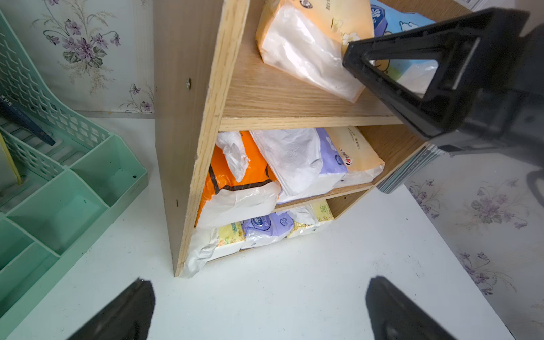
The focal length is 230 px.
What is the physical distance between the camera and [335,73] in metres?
0.190

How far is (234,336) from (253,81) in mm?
355

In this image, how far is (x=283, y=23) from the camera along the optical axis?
0.172 metres

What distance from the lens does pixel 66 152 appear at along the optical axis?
1.304 feet

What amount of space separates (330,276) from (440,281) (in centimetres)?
30.3

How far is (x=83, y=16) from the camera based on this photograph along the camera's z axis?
0.367m

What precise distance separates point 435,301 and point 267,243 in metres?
0.412

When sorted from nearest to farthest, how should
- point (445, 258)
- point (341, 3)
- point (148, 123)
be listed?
point (341, 3) → point (148, 123) → point (445, 258)

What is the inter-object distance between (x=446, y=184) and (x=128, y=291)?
2.829ft

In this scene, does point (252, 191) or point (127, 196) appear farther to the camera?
point (127, 196)

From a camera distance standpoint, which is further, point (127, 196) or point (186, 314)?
point (127, 196)

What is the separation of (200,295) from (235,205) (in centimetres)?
22.8

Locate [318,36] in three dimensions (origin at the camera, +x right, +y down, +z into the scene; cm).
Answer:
(3.5, -9.8, 17.4)

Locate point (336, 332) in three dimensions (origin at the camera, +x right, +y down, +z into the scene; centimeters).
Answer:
(11.0, 26.6, 41.3)

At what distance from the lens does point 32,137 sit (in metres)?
0.388

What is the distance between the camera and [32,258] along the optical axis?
10.97 inches

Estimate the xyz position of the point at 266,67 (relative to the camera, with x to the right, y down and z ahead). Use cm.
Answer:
(-0.5, -8.1, 18.8)

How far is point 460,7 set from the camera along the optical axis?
269 mm

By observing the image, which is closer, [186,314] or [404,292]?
[186,314]

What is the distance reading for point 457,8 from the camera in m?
0.272

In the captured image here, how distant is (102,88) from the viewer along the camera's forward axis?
0.464 meters

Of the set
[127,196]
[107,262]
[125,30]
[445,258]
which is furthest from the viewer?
[445,258]

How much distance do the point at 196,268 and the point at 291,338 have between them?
20.1 cm
